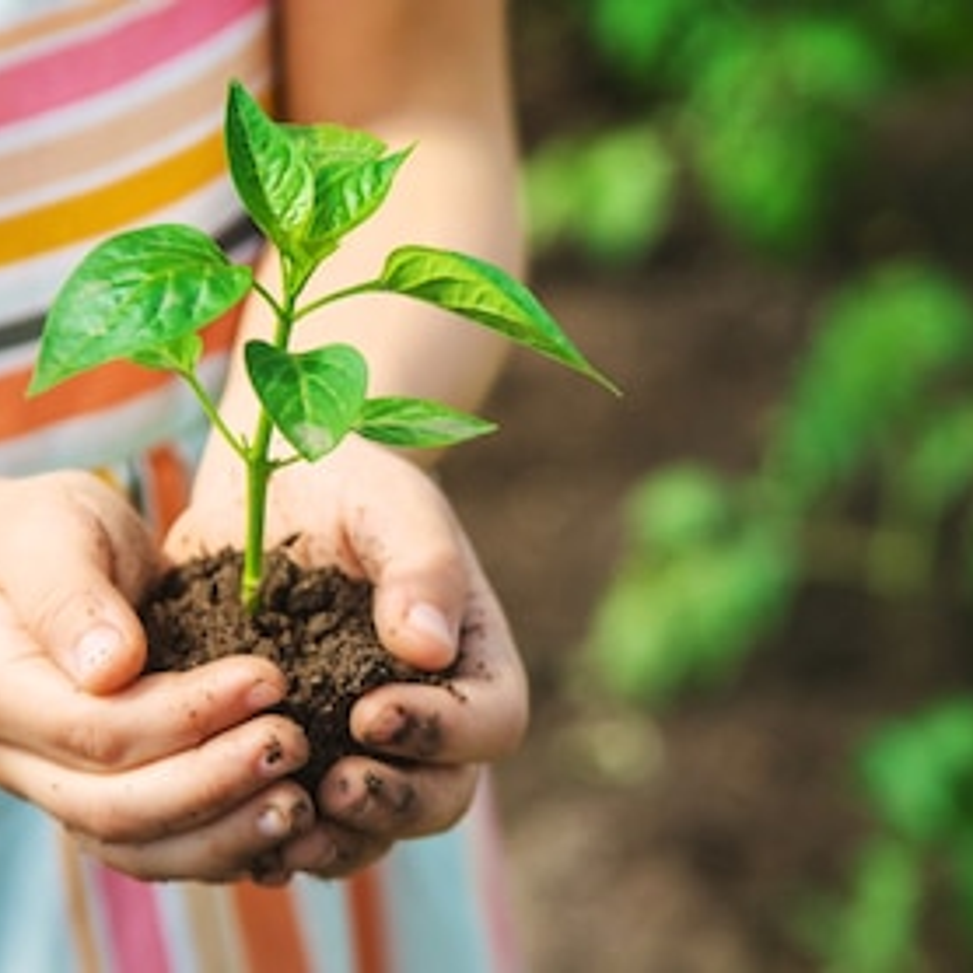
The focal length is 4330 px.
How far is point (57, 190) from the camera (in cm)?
113.3
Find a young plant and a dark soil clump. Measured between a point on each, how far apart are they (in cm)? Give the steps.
Young plant: at (285, 379), depth ~ 90.8 cm
Dark soil clump: at (281, 635), depth ~ 97.6 cm
Difference across the image ~ 5.6 cm
Depth difference = 97.6 - 90.8 = 6.8 cm
Straight-line distance = sqrt(difference across the image**2 + depth difference**2) = sqrt(5.6**2 + 6.8**2) = 8.8 cm
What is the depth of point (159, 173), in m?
1.149
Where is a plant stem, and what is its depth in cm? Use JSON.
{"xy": [264, 449], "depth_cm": 95.3}
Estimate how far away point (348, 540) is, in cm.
102.8
